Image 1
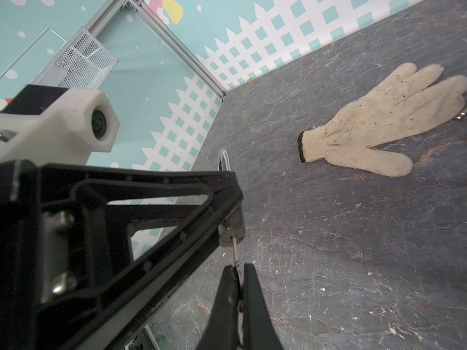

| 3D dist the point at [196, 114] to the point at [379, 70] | 60.6 centimeters |
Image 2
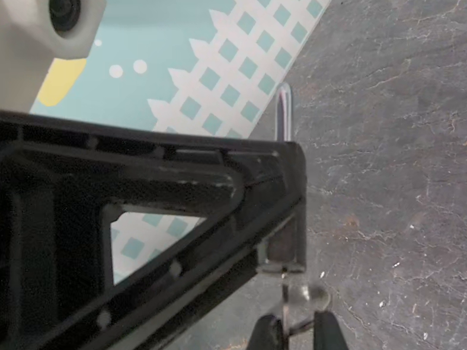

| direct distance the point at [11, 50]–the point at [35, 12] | 1.6 centimeters |
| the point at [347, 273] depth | 39.1 centimeters |
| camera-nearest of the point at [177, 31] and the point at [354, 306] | the point at [354, 306] |
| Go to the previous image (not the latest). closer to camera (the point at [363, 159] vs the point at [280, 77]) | the point at [363, 159] |
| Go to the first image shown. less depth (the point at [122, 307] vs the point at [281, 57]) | the point at [122, 307] |
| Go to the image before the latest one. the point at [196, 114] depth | 77.7 centimeters |
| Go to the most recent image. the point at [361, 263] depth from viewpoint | 38.3 centimeters |
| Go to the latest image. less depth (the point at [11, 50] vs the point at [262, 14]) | the point at [11, 50] |
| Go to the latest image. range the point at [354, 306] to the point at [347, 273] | 3.1 centimeters |
